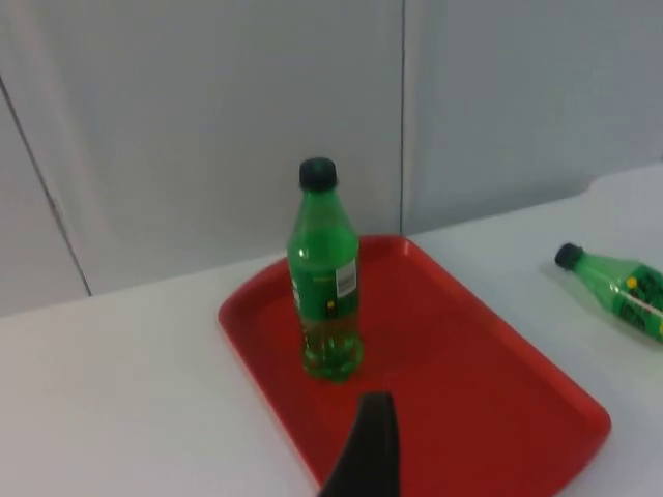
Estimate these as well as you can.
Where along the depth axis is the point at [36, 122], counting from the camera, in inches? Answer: 23.1 inches
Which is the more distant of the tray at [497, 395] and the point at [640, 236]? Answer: The point at [640, 236]
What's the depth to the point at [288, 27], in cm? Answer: 61.1 centimetres
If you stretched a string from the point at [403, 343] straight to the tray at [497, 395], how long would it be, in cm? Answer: 10.8 centimetres
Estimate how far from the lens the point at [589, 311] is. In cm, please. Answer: 69.1 centimetres
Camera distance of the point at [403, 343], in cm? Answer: 65.9 centimetres
